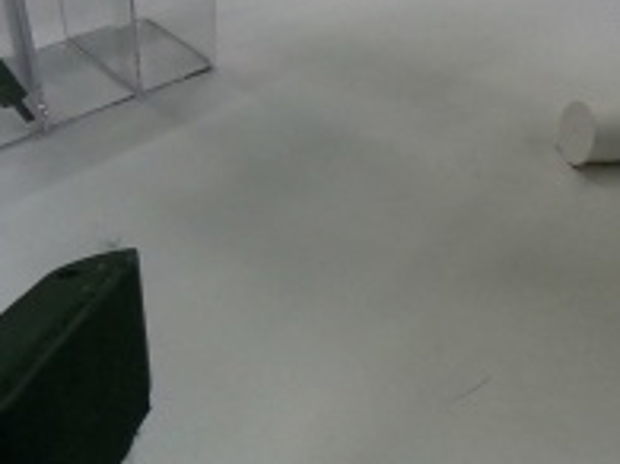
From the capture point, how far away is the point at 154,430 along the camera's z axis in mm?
186

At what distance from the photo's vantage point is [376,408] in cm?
19.5

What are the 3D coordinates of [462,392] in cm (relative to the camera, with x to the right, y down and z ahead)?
(4.5, 4.7, 20.1)

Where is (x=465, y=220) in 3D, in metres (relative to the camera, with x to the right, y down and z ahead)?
(0.059, -0.004, 0.257)

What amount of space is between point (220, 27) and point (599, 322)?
231 millimetres

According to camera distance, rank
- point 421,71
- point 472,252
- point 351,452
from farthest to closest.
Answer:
point 421,71, point 472,252, point 351,452

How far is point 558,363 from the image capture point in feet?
0.692

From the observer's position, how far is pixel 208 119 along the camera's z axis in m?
0.291

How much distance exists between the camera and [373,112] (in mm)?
305

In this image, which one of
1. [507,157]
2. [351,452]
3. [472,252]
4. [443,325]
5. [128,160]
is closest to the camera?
[351,452]

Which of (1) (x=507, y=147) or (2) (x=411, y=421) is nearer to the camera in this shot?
(2) (x=411, y=421)

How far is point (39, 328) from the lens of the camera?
0.251 feet

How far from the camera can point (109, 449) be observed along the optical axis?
0.085m

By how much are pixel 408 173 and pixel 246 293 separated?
90 millimetres

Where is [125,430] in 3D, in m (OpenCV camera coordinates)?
(-0.023, 0.026, 0.090)

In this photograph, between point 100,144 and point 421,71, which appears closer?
point 100,144

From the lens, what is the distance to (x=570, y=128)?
287mm

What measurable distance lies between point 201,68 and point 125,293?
0.238 meters

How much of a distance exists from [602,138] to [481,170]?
5.1 cm

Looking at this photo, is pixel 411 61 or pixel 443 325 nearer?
pixel 443 325

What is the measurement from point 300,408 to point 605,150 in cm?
17.2

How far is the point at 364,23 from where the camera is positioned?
367 millimetres
